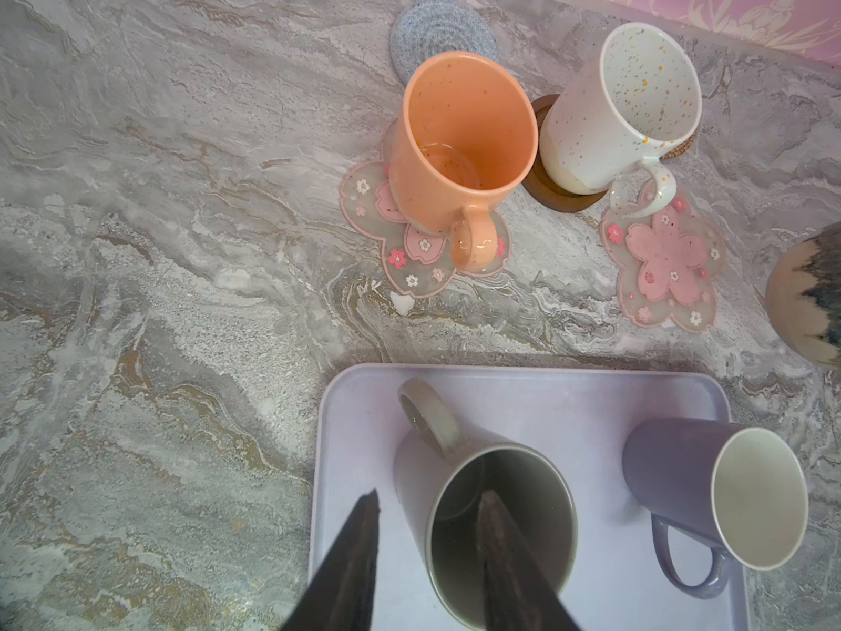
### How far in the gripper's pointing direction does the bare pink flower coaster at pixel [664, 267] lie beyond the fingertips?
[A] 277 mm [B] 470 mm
A

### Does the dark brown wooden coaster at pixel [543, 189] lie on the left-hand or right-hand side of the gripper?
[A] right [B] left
A

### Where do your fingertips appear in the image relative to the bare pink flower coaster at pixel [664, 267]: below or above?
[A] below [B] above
A

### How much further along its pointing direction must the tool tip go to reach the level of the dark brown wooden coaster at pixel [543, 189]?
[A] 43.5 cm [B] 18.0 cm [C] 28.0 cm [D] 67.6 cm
C

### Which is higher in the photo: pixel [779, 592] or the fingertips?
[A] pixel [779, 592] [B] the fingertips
B

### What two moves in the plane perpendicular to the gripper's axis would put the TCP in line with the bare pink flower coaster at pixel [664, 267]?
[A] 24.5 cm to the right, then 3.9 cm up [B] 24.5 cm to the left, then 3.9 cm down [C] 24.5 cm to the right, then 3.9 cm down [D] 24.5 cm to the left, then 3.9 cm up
C

